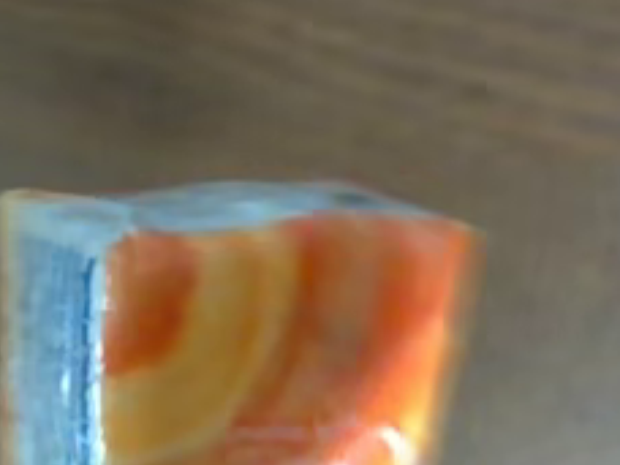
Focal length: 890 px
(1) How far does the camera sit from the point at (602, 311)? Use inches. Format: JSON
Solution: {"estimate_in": 8}
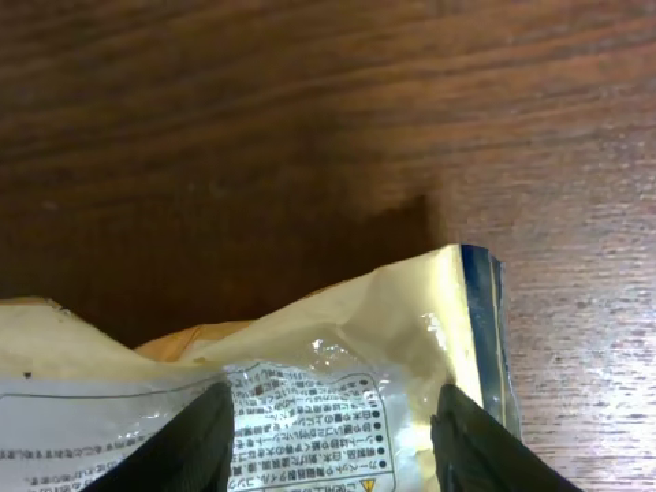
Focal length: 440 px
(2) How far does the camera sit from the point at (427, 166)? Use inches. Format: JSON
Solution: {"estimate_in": 4}
